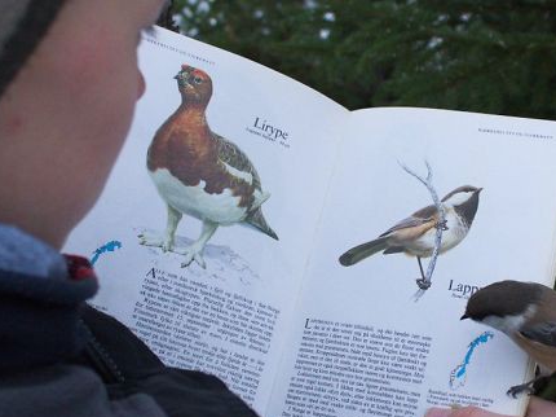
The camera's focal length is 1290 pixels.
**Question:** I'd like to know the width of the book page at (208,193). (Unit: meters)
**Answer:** Approx. 0.130 m

